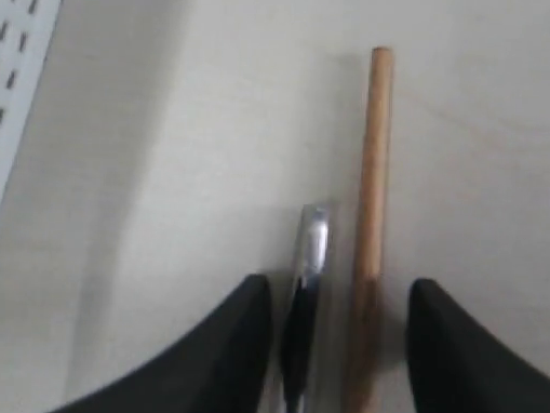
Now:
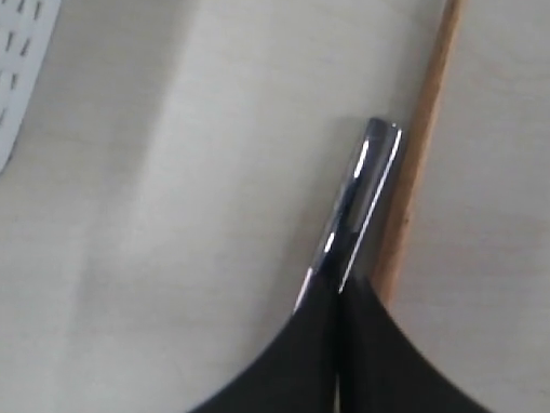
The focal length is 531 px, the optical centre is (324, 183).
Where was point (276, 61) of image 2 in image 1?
[256, 150]
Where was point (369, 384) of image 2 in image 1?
on the gripper
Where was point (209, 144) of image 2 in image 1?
[187, 246]
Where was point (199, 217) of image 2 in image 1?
[178, 329]
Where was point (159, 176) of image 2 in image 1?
[134, 285]
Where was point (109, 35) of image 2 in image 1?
[81, 136]
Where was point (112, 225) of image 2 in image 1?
[85, 342]
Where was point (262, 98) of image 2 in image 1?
[243, 192]
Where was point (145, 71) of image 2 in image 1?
[118, 172]
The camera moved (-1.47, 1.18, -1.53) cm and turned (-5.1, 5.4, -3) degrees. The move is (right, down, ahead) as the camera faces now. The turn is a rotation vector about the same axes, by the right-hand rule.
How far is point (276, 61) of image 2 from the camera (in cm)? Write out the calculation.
Match in image 1: (256, 150)
Lens distortion: small
With the camera's turn undone = (256, 150) rotated by (5.1, -5.4, 3) degrees = (207, 96)
Shift in x = 207 - 276 = -69 px
Pixels from centre = 207 - 324 = -117 px
Depth = (focal length * move right - pixels from centre * move ahead) / shift = (531 * (-1.47) - (-117) * (-1.53)) / (-69) = (-780.57 - 179.01) / (-69) = -959.58 / (-69) = 13.9 cm
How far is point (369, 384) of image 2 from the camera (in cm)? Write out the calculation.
Match in image 1: it moves with the camera, so can't triangulate
Depth ~ 7.4 cm
